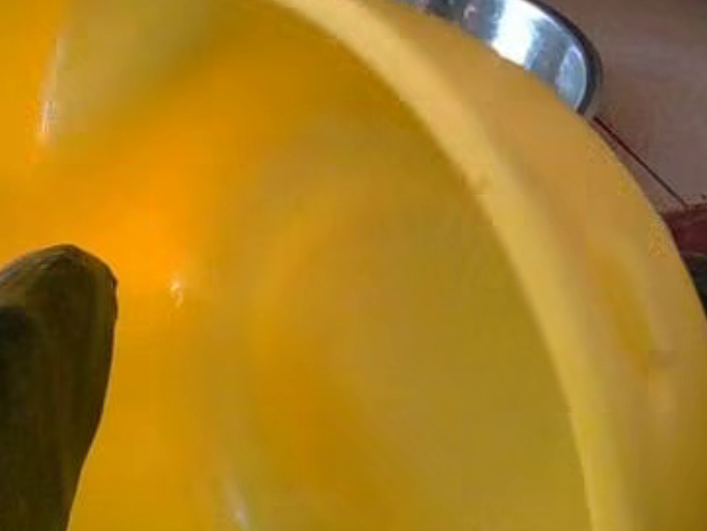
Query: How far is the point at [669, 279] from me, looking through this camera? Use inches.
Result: 2.5 inches.
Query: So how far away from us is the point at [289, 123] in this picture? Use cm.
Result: 11.8 centimeters.
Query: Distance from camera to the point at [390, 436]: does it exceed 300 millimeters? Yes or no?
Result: No.
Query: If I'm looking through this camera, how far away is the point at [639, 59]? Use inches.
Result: 12.2 inches.
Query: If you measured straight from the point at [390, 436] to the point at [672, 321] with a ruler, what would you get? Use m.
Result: 0.070 meters.
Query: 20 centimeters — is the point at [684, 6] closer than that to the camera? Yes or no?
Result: No.
